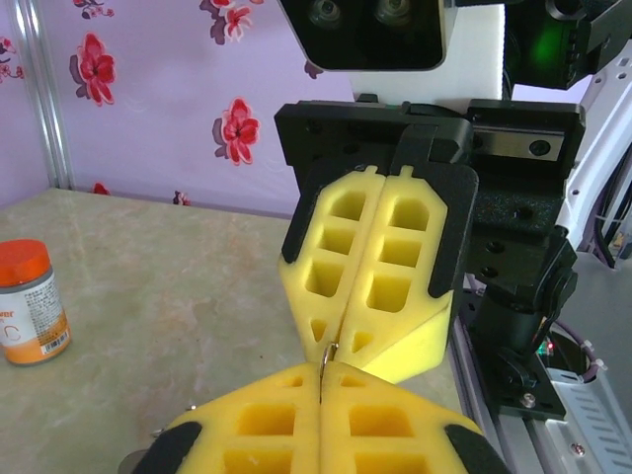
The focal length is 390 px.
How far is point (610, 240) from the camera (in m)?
0.66
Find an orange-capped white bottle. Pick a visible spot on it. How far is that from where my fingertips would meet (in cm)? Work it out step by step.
Where the fingertips would meet: pixel (320, 358), depth ≈ 9.5 cm
Orange-capped white bottle: pixel (30, 302), depth ≈ 33.3 cm
Forward = object depth - fingertip depth = 33.3 - 9.5 = 23.8 cm
Right of the fingertips ≈ -24.9 cm
Down from the fingertips ≈ 2.7 cm
Total distance = √(forward² + right² + down²) = √(23.8² + (-24.9)² + 2.7²) = 34.6 cm
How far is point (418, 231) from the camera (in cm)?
10.7
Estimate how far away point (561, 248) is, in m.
0.34
